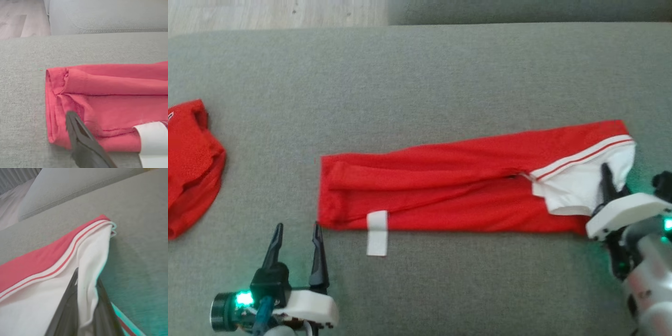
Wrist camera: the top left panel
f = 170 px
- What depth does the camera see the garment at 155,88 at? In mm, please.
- The depth is 186 millimetres.
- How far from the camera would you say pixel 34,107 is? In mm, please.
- 170 millimetres.
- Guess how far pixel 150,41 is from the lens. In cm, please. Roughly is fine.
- 35 centimetres or so.
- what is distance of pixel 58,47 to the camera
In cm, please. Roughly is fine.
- The depth is 31 centimetres.
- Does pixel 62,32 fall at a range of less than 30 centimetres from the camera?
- No.
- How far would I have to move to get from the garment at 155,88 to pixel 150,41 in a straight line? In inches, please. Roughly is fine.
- Roughly 8 inches.
